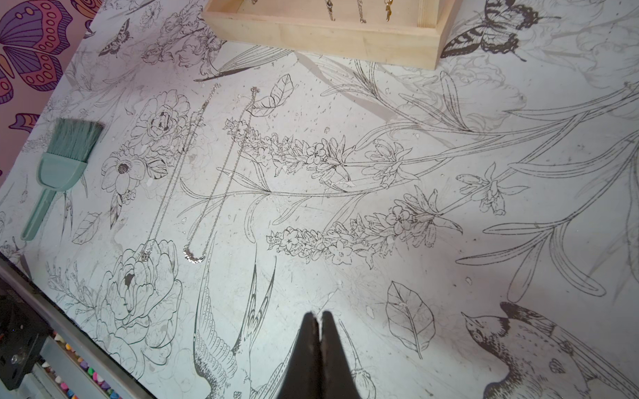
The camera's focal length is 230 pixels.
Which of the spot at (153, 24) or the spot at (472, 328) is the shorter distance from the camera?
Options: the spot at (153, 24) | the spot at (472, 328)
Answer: the spot at (472, 328)
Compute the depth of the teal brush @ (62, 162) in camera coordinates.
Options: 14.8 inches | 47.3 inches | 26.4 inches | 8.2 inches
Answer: 14.8 inches
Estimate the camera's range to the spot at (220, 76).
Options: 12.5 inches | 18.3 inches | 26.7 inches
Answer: 12.5 inches
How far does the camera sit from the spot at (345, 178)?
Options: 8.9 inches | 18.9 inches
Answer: 8.9 inches
